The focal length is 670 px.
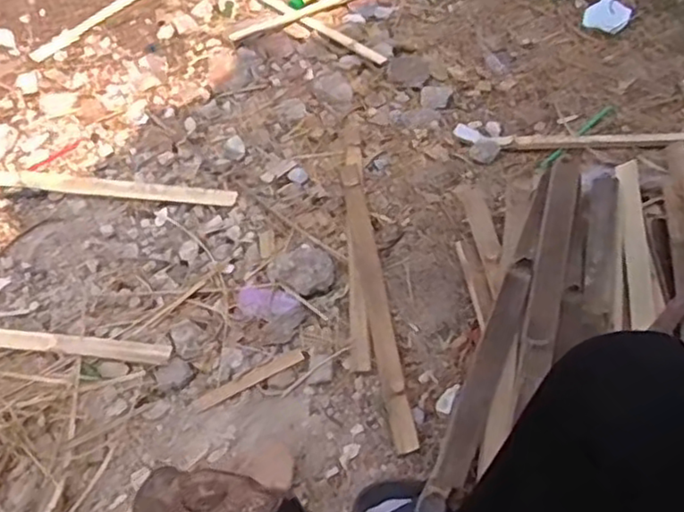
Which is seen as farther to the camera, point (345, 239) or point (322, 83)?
point (322, 83)

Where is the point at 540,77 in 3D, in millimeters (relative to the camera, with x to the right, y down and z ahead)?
(399, -360, 1330)

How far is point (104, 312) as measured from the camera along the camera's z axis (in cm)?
98.4

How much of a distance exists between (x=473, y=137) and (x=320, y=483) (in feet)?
2.240

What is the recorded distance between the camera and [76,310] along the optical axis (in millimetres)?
987

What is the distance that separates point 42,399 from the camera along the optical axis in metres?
0.896

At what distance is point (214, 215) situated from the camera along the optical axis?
1.102 m

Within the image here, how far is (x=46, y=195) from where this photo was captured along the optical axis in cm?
110.7

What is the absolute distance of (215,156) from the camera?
117.7 cm

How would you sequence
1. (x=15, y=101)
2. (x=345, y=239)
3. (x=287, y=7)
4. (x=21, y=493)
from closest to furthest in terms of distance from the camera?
(x=21, y=493) < (x=345, y=239) < (x=15, y=101) < (x=287, y=7)

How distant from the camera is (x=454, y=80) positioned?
1330 millimetres

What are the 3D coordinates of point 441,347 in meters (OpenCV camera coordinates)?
(0.145, 0.133, 0.973)

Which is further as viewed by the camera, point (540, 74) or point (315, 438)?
point (540, 74)

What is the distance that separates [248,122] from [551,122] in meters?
0.572

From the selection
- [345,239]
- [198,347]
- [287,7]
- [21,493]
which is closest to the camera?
[21,493]

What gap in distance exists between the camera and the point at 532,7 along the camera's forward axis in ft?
4.737

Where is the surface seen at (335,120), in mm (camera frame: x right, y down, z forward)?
(-12, -252, 1233)

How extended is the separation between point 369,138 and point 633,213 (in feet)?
1.605

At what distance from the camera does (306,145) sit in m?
1.209

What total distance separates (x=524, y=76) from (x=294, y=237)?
2.001 ft

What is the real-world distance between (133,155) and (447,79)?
625 mm

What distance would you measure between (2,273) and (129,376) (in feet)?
0.905
